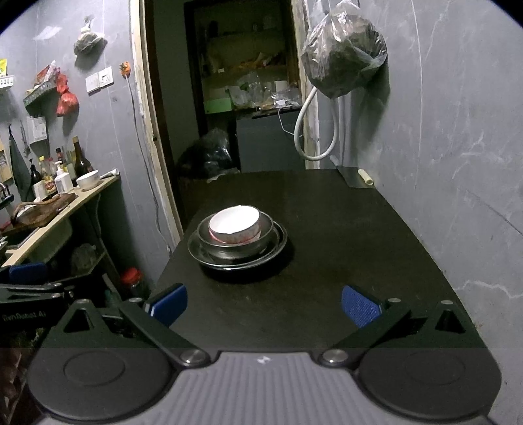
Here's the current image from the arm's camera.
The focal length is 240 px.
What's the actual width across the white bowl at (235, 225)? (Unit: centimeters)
~8.6 cm.
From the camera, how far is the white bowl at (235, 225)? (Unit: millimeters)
~382 mm.
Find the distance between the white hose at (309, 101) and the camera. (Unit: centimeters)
~80.6 cm.
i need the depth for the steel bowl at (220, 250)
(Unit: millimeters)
~371 mm.
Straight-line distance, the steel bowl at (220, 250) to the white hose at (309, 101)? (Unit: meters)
~0.706 m.
